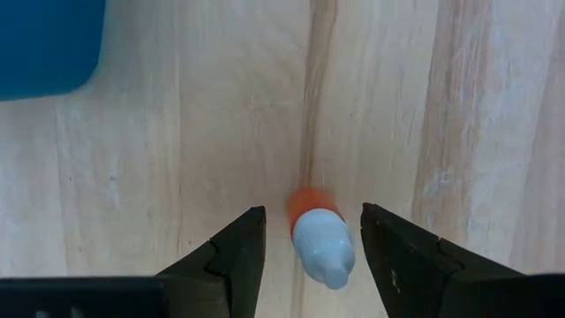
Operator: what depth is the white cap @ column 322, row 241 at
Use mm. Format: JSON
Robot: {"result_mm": 87}
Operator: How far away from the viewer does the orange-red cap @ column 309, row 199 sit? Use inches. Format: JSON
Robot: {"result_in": 4}
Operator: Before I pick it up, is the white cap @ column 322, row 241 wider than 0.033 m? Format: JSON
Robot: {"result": false}
